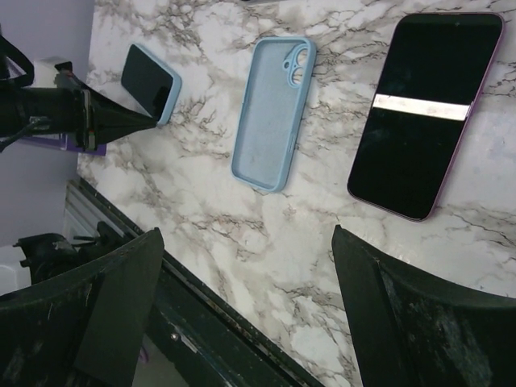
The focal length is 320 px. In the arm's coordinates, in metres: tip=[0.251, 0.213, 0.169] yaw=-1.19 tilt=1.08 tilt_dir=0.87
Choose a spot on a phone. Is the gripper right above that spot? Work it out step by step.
Phone: pixel (441, 52)
Going straight down, the gripper lands at: (373, 220)
Error right in the image ≈ 0.057 m
Error up in the image ≈ 0.119 m
Image right, in the arm's axes = (cos(yaw), sin(yaw)) = (cos(-1.19), sin(-1.19)) = (0.372, -0.928)
Image up, in the arm's axes = (-sin(yaw), cos(yaw)) = (0.928, 0.372)
Move = error right × image right + error up × image up = 0.057 × (0.372, -0.928) + 0.119 × (0.928, 0.372) = (0.132, -0.009) m
Goal = tip + move = (0.251, 0.213) + (0.132, -0.009) = (0.383, 0.204) m
Distance to move = √(0.132² + (-0.009)²) = 0.132 m
Lined up (within 0.02 m)? 0.132 ≥ 0.02, so no
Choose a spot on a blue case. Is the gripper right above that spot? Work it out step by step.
Blue case: pixel (276, 92)
Going straight down, the gripper lands at: (373, 220)
Error right in the image ≈ -0.093 m
Error up in the image ≈ 0.128 m
Image right, in the arm's axes = (cos(yaw), sin(yaw)) = (cos(-1.19), sin(-1.19)) = (0.372, -0.928)
Image up, in the arm's axes = (-sin(yaw), cos(yaw)) = (0.928, 0.372)
Move = error right × image right + error up × image up = -0.093 × (0.372, -0.928) + 0.128 × (0.928, 0.372) = (0.084, 0.134) m
Goal = tip + move = (0.251, 0.213) + (0.084, 0.134) = (0.335, 0.347) m
Distance to move = √(0.084² + 0.134²) = 0.158 m
Lined up (within 0.02 m)? 0.158 ≥ 0.02, so no
